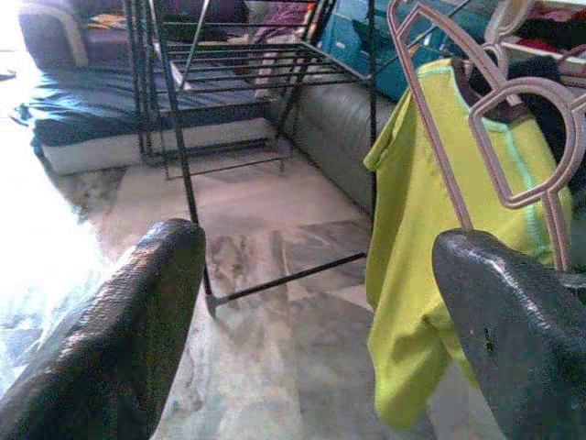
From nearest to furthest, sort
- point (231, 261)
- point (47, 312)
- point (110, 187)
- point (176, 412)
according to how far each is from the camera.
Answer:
point (176, 412) → point (47, 312) → point (231, 261) → point (110, 187)

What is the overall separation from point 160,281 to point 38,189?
1.49 meters

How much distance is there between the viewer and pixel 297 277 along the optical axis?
107.0cm

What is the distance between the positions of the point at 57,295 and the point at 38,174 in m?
0.61

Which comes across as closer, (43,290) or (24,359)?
(24,359)

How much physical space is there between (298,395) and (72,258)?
0.74 metres

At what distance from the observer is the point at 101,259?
107.2cm

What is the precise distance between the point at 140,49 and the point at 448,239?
1.15 meters

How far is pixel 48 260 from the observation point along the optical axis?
104.5cm

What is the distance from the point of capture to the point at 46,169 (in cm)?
136.8

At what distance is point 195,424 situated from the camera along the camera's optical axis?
769mm

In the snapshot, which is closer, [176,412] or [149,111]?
[176,412]

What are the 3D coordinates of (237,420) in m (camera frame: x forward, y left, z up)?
(0.785, 0.125, -0.425)

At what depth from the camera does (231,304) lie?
1.01 m

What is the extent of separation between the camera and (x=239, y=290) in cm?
105.0

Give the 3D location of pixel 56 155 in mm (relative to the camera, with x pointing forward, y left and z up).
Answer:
(1287, 837, 223)

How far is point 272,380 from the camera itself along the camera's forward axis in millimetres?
861

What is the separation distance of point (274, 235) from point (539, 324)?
46.69 inches

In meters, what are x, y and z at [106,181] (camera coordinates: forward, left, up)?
(1.359, 0.697, 0.141)

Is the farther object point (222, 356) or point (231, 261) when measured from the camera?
point (231, 261)

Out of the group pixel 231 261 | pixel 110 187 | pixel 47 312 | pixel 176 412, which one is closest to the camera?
pixel 176 412

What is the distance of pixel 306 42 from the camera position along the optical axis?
4.164ft

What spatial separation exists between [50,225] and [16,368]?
48.4 cm
